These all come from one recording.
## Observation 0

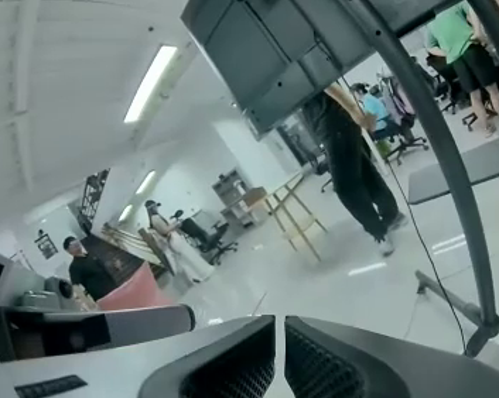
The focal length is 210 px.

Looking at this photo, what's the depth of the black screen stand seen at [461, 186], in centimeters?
Depth: 33cm.
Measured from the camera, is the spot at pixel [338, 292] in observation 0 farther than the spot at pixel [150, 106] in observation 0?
nope
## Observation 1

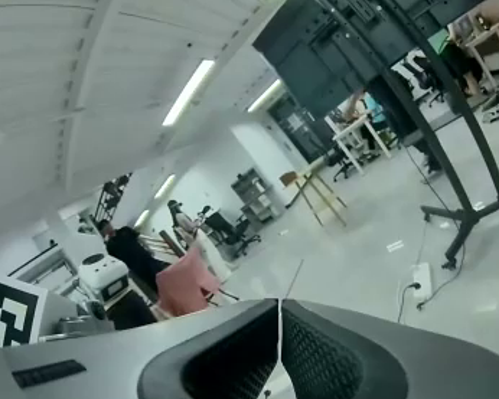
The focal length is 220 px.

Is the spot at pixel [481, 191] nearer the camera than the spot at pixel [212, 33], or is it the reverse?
The closer one is the spot at pixel [481, 191].
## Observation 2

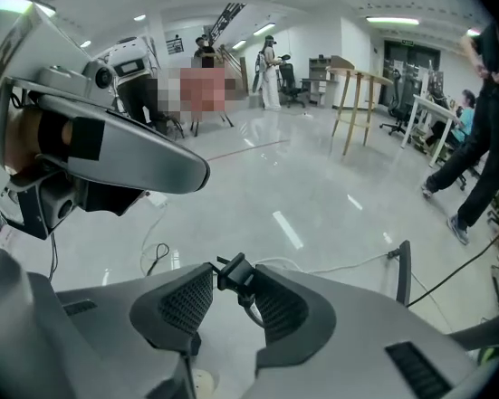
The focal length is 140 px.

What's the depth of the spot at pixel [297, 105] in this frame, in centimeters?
312cm, roughly.
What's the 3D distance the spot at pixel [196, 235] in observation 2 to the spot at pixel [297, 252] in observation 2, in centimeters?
Around 47cm.
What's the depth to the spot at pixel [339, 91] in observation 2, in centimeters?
Approximately 256cm.
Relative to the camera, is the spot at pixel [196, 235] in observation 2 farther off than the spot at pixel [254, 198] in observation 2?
nope
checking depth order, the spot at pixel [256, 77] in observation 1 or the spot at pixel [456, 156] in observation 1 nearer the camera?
The spot at pixel [456, 156] in observation 1.
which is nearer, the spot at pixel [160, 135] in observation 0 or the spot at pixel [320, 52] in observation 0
The spot at pixel [320, 52] in observation 0 is nearer the lens.
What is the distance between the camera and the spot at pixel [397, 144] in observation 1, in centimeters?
Maybe 305cm.
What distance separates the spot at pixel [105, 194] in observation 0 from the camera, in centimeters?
It's about 501cm away.
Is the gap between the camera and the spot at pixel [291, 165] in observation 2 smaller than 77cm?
nope
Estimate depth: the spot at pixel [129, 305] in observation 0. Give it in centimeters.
Its depth is about 170cm.
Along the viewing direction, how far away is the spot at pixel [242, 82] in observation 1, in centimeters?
Estimated at 429cm.
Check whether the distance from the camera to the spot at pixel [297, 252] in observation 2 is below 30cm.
nope
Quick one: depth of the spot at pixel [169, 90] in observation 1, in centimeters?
Estimated at 309cm.
